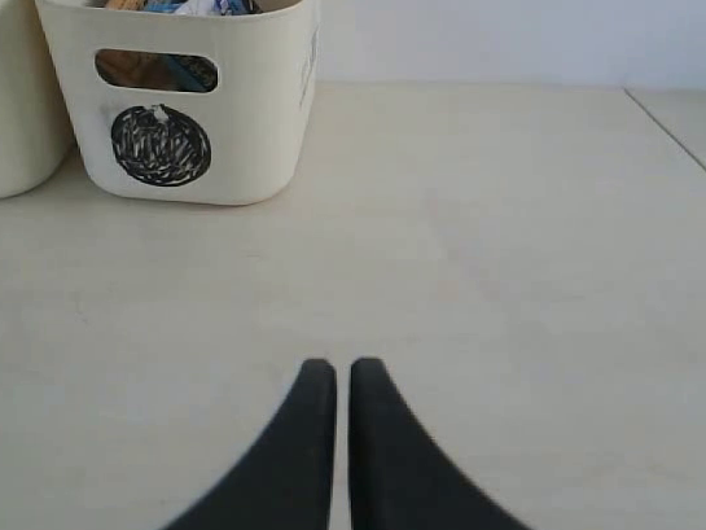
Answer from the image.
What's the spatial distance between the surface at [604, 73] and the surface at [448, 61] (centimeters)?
Approx. 16.9 centimeters

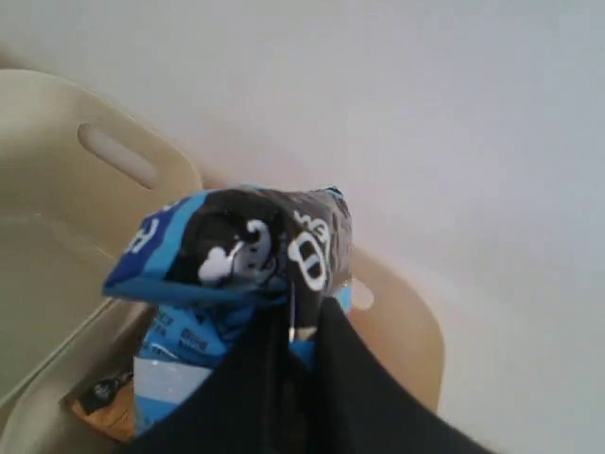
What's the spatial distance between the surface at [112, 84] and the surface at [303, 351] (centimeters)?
Approx. 31.7 centimeters

